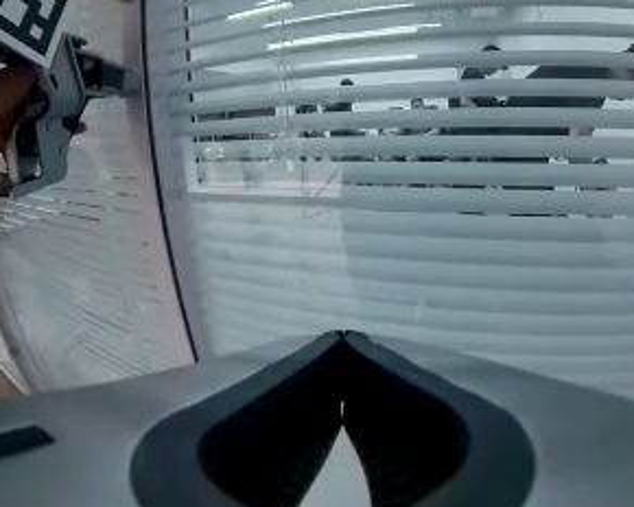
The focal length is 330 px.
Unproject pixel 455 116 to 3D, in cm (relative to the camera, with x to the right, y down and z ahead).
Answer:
(10.4, -9.9, 21.7)

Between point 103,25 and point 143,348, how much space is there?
17.67 inches

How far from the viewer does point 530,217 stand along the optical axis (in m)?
0.225

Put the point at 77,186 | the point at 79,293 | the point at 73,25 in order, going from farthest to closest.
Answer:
the point at 79,293 → the point at 77,186 → the point at 73,25

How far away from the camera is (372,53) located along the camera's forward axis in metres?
0.221

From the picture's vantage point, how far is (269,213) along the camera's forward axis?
313mm

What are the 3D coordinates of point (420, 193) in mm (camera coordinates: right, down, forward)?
(82, -46, 251)

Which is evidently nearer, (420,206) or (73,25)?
(420,206)

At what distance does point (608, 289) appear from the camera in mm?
222

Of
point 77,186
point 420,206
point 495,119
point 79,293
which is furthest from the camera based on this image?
point 79,293

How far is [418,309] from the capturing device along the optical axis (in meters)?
0.293

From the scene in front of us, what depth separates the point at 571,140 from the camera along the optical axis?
7.50 inches

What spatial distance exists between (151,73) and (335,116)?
212 mm

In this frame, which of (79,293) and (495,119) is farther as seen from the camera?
(79,293)

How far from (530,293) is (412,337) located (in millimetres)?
112

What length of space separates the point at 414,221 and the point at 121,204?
1.142ft

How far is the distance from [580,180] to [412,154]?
0.436 feet

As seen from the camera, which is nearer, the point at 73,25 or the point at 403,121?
the point at 403,121

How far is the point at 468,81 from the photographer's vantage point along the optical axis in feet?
0.666

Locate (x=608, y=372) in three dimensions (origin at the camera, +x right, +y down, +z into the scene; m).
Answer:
(0.266, 0.129, 0.249)

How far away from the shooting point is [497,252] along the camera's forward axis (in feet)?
0.807

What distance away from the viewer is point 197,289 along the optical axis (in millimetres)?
391

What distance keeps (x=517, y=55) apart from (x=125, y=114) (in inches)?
15.59
